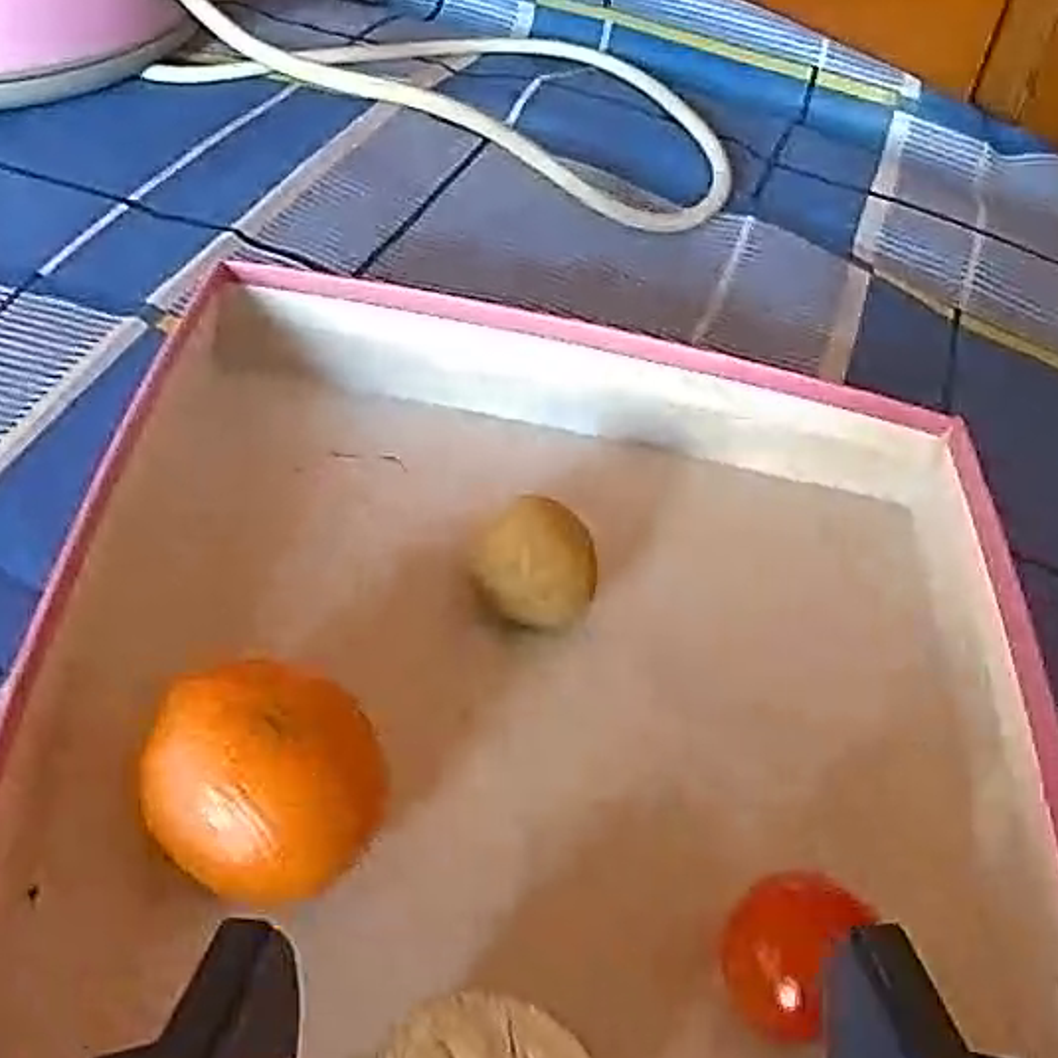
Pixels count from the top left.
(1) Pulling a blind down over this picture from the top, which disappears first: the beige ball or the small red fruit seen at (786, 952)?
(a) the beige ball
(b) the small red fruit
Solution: a
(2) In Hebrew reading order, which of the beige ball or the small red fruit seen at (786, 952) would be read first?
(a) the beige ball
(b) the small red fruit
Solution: b
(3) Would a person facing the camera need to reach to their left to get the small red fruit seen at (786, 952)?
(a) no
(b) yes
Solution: b
